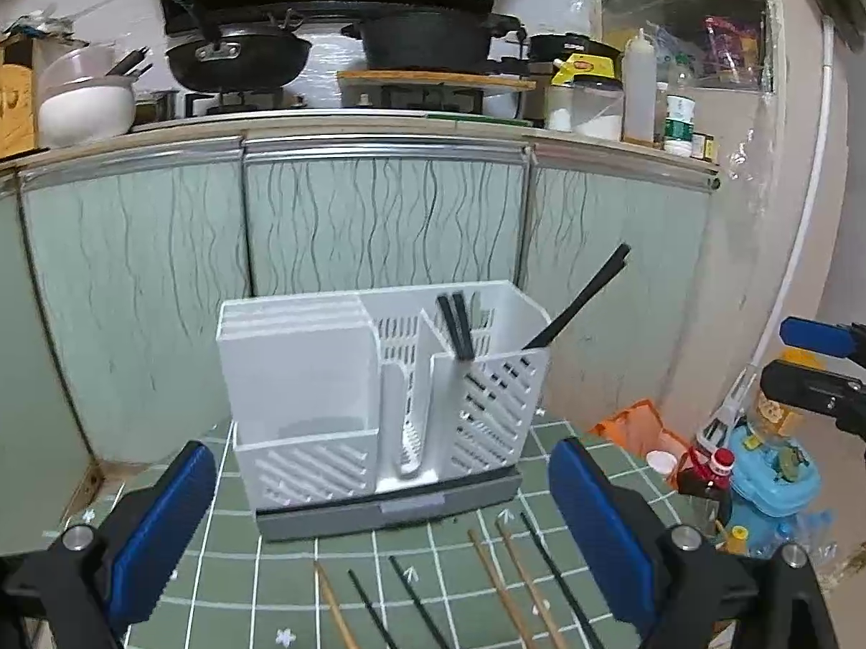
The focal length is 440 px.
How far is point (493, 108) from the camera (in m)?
1.090
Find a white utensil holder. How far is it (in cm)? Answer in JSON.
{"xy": [379, 399], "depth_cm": 30.0}
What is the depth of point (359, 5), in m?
0.944
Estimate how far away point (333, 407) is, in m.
0.311
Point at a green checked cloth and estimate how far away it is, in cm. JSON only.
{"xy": [234, 643], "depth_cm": 24.6}
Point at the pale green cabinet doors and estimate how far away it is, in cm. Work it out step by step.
Pixel: (379, 226)
Endpoints: (249, 229), (520, 211)
Size in pixels = √((520 − 249)² + (229 − 211)²) = 272 px
Physical size ≈ 43.9 cm
Distance from the camera = focal length × physical size / size in pixels = 440 × 43.9 / 272 = 71.0 cm
